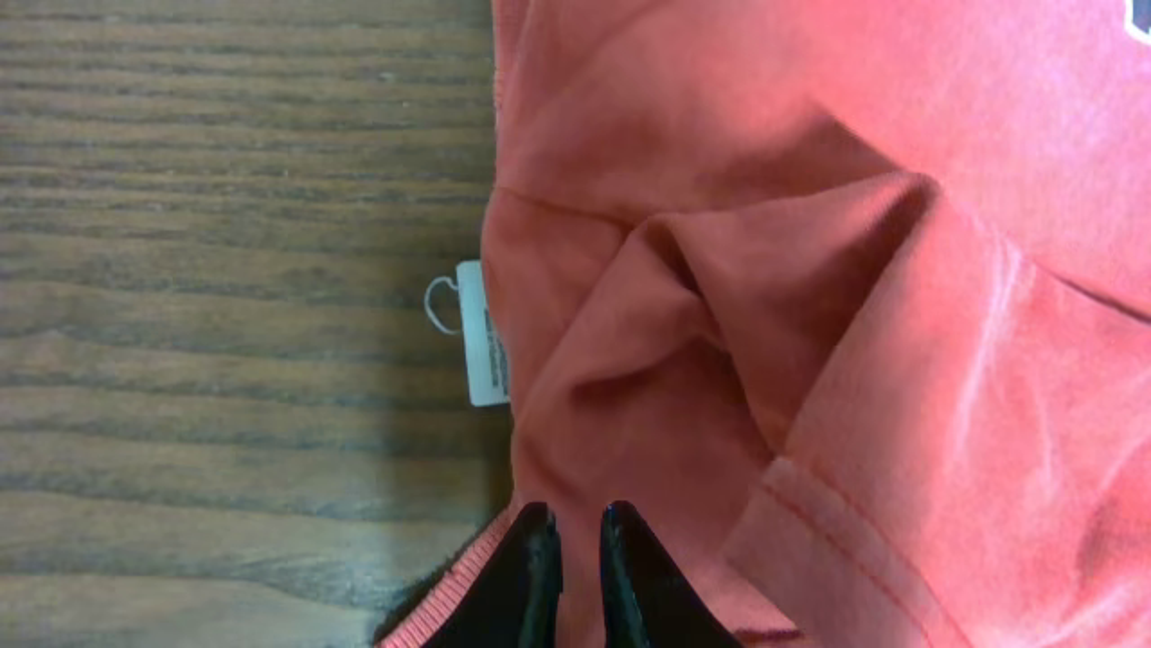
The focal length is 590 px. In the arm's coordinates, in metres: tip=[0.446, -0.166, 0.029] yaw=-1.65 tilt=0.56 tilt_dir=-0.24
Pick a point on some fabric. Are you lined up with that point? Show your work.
Fabric: at (817, 227)
Spot straight below the gripper: (564, 507)
Offset right in the image ≈ 0.049 m
Offset up in the image ≈ 0.055 m
Image right, in the arm's axes = (cos(yaw), sin(yaw)) = (cos(-1.65), sin(-1.65)) = (-0.079, -0.997)
Image up, in the arm's axes = (-sin(yaw), cos(yaw)) = (0.997, -0.079)
Move = offset right · image right + offset up · image up = 0.049 · (-0.079, -0.997) + 0.055 · (0.997, -0.079) = (0.051, -0.053) m
New position = tip + move = (0.446, -0.166) + (0.051, -0.053) = (0.497, -0.219) m
Distance to move = √(0.051² + (-0.053)²) = 0.074 m
Lined up (within 0.02 m)? 0.074 ≥ 0.02, so no
